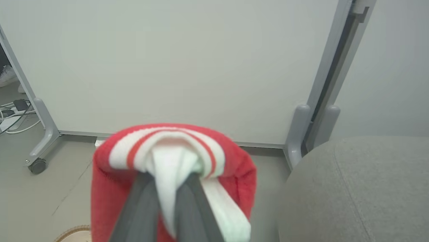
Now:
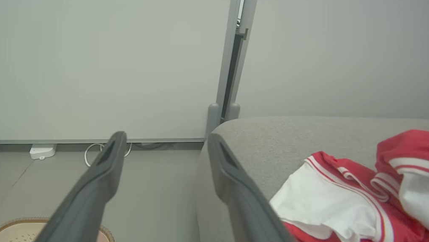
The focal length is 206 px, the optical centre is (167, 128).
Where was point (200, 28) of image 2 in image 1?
[298, 9]
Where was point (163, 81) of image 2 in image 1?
[240, 76]
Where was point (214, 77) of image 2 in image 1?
[309, 72]
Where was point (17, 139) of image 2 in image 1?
[83, 131]
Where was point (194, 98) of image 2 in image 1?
[277, 97]
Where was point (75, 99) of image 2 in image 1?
[140, 95]
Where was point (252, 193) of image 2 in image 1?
on the gripper
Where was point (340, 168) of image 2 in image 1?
out of view
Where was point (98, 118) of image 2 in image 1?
[162, 116]
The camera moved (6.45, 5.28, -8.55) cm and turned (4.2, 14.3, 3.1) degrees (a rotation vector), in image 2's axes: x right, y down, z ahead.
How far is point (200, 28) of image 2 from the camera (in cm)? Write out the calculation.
In image 1: (298, 9)
Lens distortion: too large to triangulate
Depth ≈ 62.9 cm
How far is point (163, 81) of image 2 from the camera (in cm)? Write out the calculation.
In image 1: (240, 76)
Lens distortion: small
Without the rotation = (240, 76) rotated by (-4.2, -14.3, -3.1) degrees = (183, 92)
Parallax in x = 183 - 163 = 20 px
Pixels from centre = 183 - 167 = 16 px
Depth = (focal length * move right - pixels from centre * move ahead) / parallax = (206 * 6.45 - 16 * (-8.55)) / 20 = (1328.7 - (-136.8)) / 20 = 1465.5 / 20 = 73.3 cm
